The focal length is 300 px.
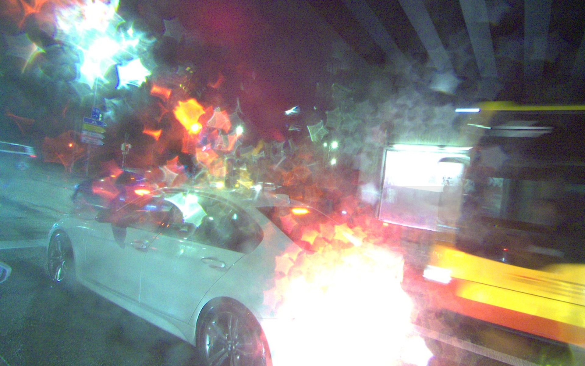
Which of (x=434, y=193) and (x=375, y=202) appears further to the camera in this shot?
(x=434, y=193)

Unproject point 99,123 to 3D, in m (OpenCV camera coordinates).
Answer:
(-16.01, -5.36, 24.76)

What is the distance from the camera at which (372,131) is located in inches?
441

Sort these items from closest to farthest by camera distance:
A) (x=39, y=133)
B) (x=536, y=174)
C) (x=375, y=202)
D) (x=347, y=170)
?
(x=536, y=174) < (x=375, y=202) < (x=347, y=170) < (x=39, y=133)

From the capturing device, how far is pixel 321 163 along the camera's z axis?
37940mm

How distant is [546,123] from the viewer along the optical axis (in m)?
3.41

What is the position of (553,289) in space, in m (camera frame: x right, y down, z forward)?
(2.86, 1.04, 3.31)

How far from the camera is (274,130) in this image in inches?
1121

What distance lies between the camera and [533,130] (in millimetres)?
3509

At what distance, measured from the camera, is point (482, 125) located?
12.5 ft

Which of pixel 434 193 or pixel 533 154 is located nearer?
pixel 533 154

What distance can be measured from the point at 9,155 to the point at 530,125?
98.3ft

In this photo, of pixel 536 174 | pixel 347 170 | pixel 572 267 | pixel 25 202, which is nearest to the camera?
pixel 572 267

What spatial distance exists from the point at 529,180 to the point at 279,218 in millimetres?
2961

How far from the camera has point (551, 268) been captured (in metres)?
3.37

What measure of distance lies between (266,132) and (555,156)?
26.4 meters

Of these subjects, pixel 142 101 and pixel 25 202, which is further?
pixel 142 101

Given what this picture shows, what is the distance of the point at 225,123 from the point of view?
79131 millimetres

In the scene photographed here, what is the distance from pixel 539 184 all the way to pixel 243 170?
69.9 metres

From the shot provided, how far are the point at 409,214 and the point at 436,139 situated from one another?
8.54 ft

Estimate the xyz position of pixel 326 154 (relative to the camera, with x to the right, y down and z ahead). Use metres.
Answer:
(3.79, -4.14, 35.17)

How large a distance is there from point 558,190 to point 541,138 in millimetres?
599

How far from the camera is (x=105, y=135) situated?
994 inches
